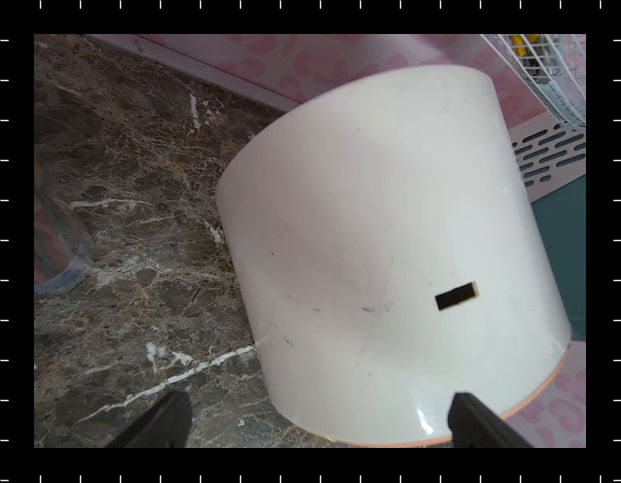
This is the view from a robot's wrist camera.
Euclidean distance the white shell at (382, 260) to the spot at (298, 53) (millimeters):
290
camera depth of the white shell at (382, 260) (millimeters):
137
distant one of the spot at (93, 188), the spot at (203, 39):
spot at (203, 39)
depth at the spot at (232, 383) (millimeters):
299
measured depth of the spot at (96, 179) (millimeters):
270
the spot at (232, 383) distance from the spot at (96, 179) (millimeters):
233
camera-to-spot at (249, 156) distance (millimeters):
166
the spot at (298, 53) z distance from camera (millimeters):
328
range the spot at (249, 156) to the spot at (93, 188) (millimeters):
195
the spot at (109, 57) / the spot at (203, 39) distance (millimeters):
94
